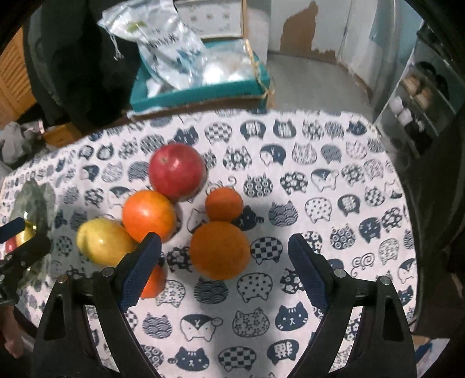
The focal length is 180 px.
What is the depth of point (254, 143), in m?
0.260
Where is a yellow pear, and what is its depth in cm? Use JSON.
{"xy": [102, 239], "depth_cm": 15.5}
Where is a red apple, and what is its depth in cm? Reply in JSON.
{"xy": [176, 168], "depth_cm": 19.1}
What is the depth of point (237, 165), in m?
0.253
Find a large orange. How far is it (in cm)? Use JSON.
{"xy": [147, 211], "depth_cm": 17.2}
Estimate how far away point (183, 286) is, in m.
0.188
